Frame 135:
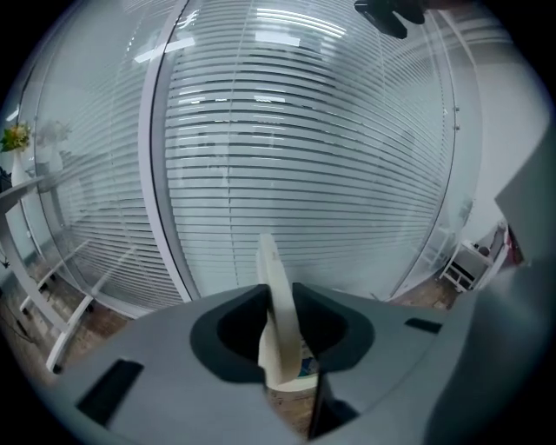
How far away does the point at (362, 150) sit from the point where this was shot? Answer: 9.5 in.
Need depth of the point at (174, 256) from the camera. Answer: 10.4 in.
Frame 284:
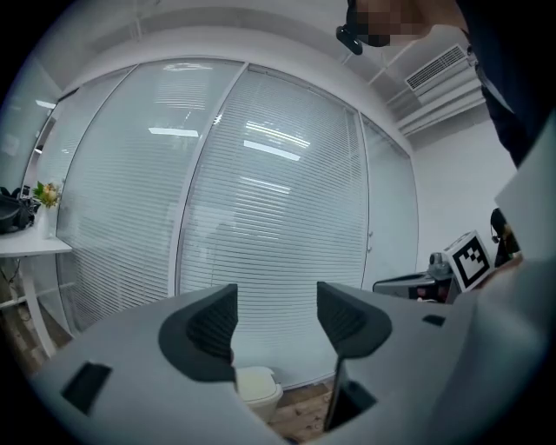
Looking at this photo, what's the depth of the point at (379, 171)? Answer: 32.2 in.
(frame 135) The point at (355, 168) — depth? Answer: 10.2 in.
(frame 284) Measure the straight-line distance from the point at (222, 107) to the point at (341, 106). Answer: 34.0 in.
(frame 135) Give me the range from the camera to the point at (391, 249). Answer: 16.1 in.
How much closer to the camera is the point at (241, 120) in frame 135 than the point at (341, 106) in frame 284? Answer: 22.1 in.
